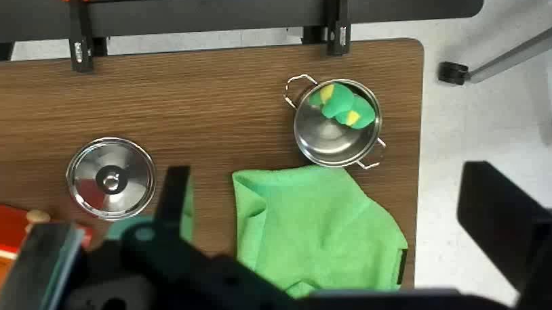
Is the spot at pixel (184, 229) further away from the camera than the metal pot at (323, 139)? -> No.
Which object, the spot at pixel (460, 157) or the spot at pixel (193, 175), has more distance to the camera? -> The spot at pixel (460, 157).
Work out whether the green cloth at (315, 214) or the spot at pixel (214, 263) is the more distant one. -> The green cloth at (315, 214).
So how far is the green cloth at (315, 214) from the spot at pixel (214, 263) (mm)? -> 484 millimeters.
